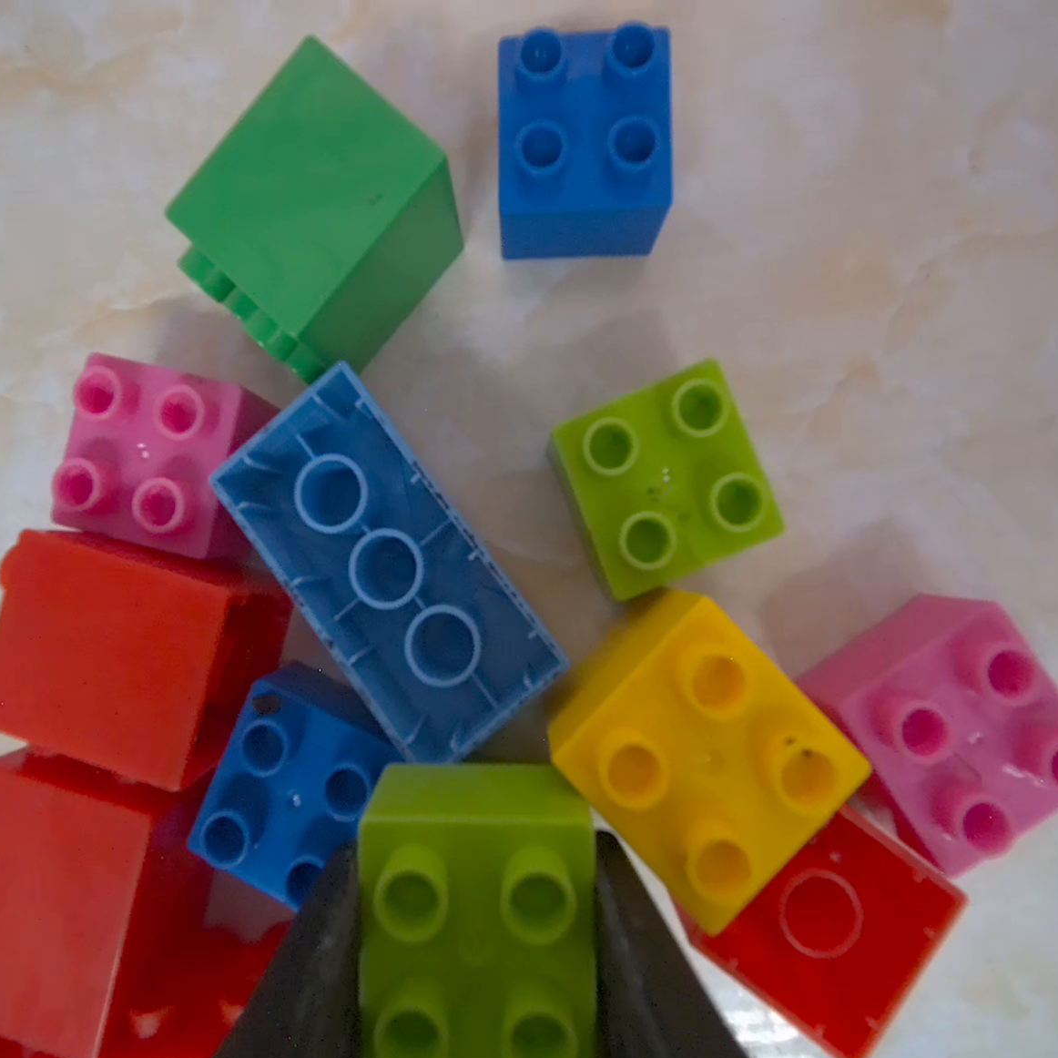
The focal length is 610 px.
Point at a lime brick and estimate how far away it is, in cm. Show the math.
Pixel: (661, 472)
Edges: (629, 394), (701, 567)
Size in pixels = √((701 - 629)² + (567 - 394)²) = 187 px
Physical size ≈ 3.1 cm
Depth = focal length × physical size / size in pixels = 610 × 3.1 / 187 = 10.1 cm
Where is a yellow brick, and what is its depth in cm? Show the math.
Pixel: (697, 748)
Edges: (616, 829), (781, 672)
Size in pixels = √((781 - 616)² + (829 - 672)²) = 228 px
Physical size ≈ 3.1 cm
Depth = focal length × physical size / size in pixels = 610 × 3.1 / 228 = 8.3 cm
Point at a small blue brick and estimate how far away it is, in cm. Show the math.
Pixel: (424, 624)
Edges: (312, 627), (459, 517)
Size in pixels = √((459 - 312)² + (627 - 517)²) = 184 px
Physical size ≈ 3.1 cm
Depth = focal length × physical size / size in pixels = 610 × 3.1 / 184 = 10.3 cm
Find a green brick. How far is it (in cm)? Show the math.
Pixel: (315, 214)
Edges: (239, 318), (406, 117)
Size in pixels = √((406 - 239)² + (318 - 117)²) = 261 px
Physical size ≈ 4.3 cm
Depth = focal length × physical size / size in pixels = 610 × 4.3 / 261 = 10.0 cm
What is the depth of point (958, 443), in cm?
12.2
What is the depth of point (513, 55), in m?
0.11
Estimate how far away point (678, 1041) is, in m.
0.06
